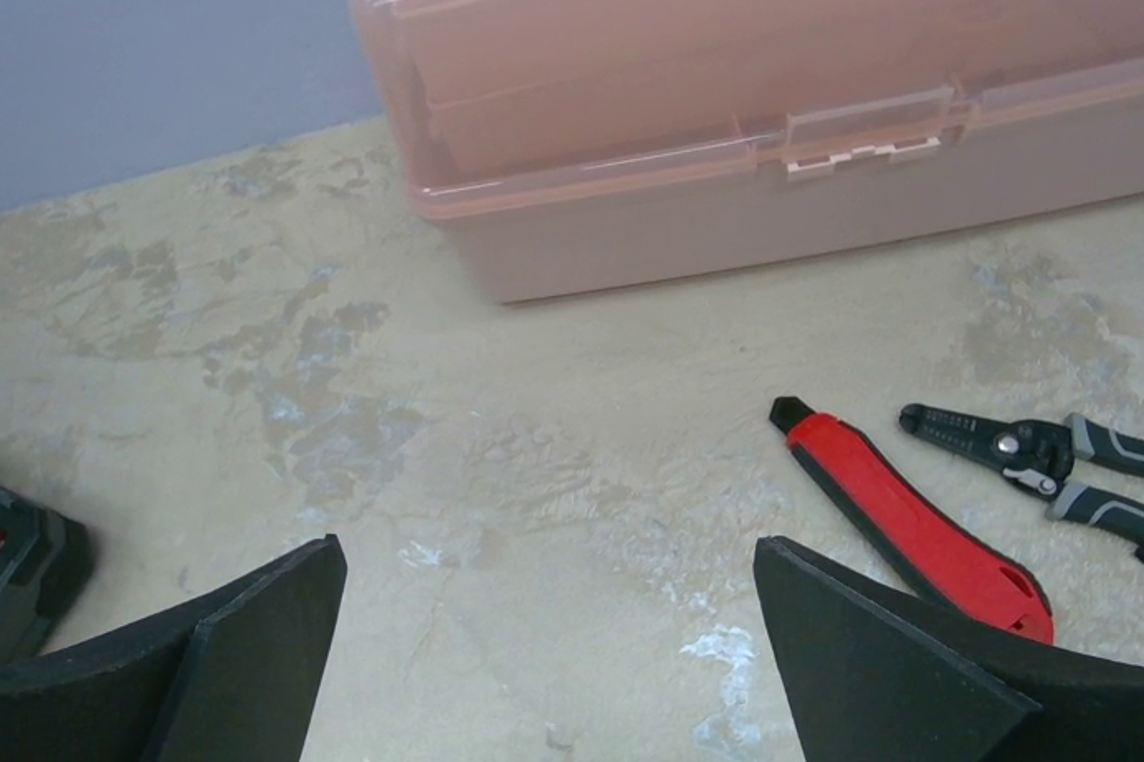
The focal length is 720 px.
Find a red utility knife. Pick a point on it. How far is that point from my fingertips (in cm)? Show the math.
Where the fingertips would meet: at (548, 551), depth: about 14.6 cm
Red utility knife: at (953, 571), depth: about 31.5 cm
Ahead = object depth - fingertip depth = 31.5 - 14.6 = 16.9 cm
Right of the fingertips: about 17.6 cm
Down from the fingertips: about 5.1 cm
Straight-line distance = sqrt(ahead^2 + right^2 + down^2) = sqrt(16.9^2 + 17.6^2 + 5.1^2) = 24.9 cm
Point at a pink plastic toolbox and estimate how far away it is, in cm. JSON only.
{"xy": [667, 124], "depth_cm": 32.8}
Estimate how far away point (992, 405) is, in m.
0.37
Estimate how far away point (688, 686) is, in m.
0.33
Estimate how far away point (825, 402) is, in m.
0.38
